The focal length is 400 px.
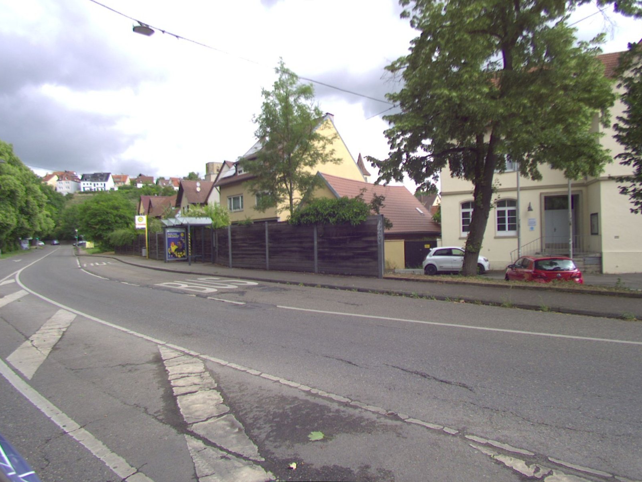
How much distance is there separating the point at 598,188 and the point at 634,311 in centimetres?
1608

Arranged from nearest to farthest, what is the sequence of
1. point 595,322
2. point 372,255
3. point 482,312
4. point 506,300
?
point 595,322 → point 482,312 → point 506,300 → point 372,255

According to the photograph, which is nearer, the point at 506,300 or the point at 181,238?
the point at 506,300

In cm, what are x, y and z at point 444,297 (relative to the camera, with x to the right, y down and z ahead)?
(293, 130, 961)

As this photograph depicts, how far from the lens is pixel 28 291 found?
43.2ft

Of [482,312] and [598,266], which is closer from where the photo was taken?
[482,312]

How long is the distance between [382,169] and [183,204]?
164ft

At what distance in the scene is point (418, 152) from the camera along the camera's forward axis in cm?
1549

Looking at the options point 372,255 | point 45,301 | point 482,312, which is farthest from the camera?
point 372,255

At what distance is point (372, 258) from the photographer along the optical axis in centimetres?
1351

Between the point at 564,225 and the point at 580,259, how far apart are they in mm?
3700

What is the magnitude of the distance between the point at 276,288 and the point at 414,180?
296 inches

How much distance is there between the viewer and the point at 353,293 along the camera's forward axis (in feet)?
36.6

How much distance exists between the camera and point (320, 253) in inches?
600

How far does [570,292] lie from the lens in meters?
9.46

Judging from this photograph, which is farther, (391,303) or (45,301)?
(45,301)

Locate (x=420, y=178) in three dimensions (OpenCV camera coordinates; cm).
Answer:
(366, -226, 1489)

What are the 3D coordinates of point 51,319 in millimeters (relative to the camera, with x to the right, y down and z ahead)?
(-5549, 1563, 8129)

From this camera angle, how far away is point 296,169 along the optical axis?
17.1 meters

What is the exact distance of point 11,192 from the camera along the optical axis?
49319 millimetres

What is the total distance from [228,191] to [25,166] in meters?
44.1

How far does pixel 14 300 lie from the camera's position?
35.8 feet

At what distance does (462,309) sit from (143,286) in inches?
467
